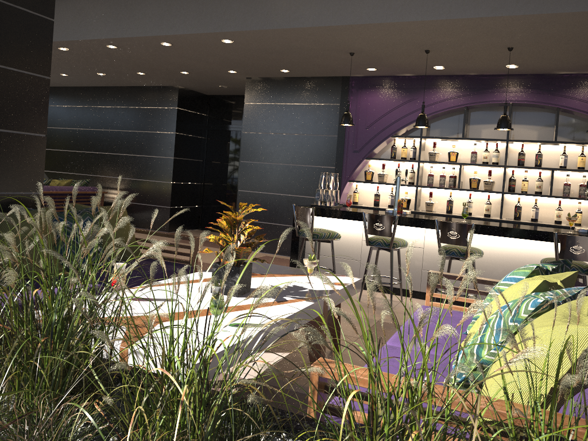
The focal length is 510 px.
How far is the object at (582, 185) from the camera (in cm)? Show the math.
Opposite edges: (583, 175), (582, 198)
Real size ≈ 28.9 cm
Apparent size = sqrt((583 - 582)^2 + (198 - 175)^2) = 23 px
Distance = focal length * real size / apparent size = 510 * 28.9 / 23 = 640.8 cm
